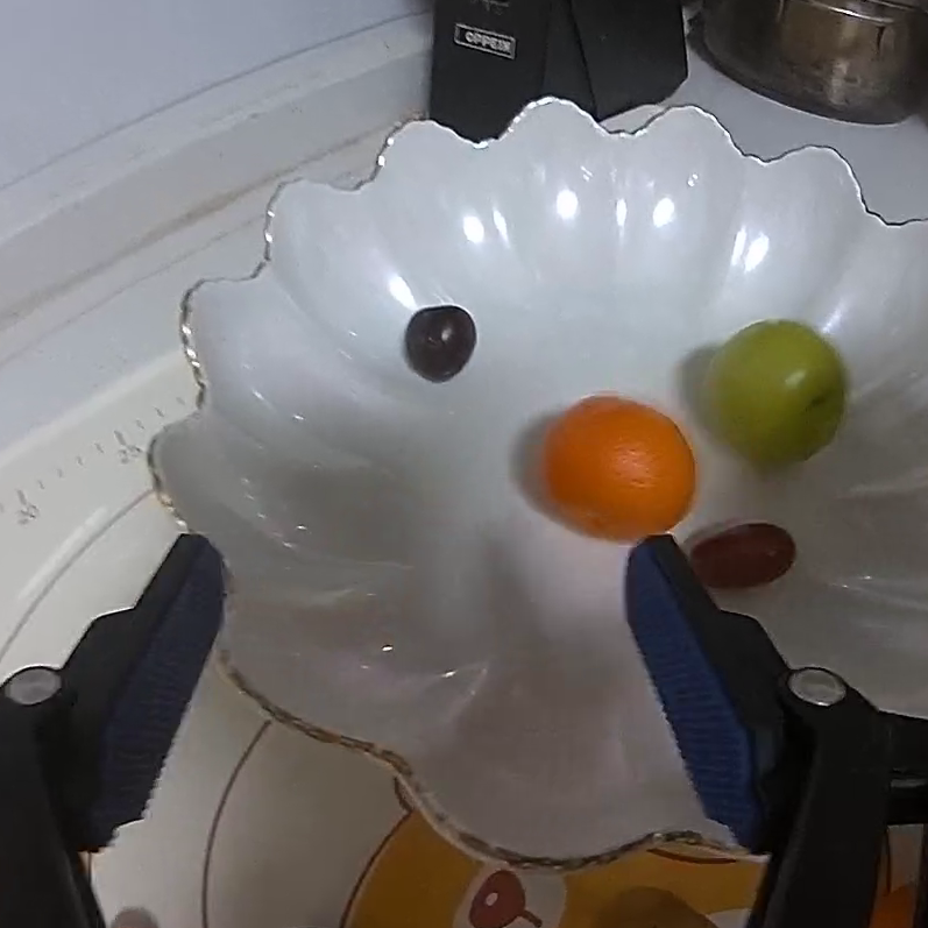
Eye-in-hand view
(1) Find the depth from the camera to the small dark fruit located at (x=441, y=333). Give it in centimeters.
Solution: 25.7 centimeters
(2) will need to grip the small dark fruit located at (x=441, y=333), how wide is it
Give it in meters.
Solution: 0.026 meters
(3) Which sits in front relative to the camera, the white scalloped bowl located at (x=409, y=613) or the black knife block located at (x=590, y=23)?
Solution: the white scalloped bowl
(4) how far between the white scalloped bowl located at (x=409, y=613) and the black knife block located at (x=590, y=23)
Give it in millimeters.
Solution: 306 millimeters
